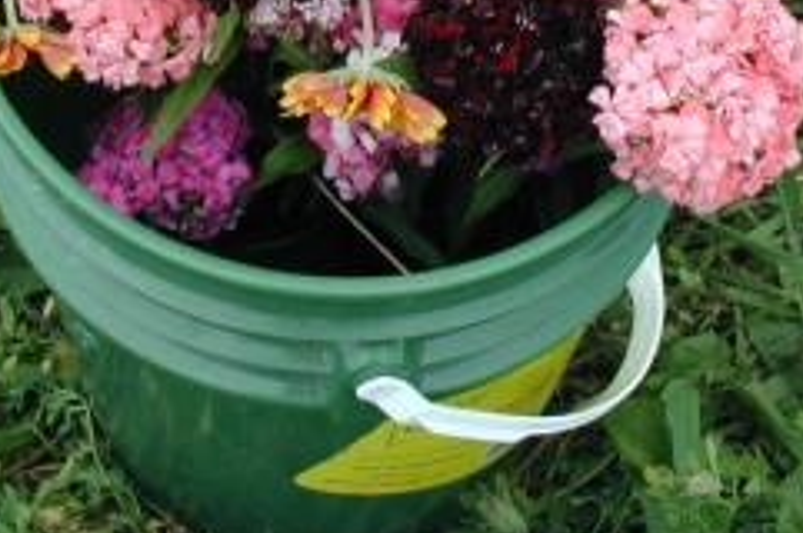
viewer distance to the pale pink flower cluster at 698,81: 1042mm
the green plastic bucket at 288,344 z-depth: 1089mm
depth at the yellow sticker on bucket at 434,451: 1203mm
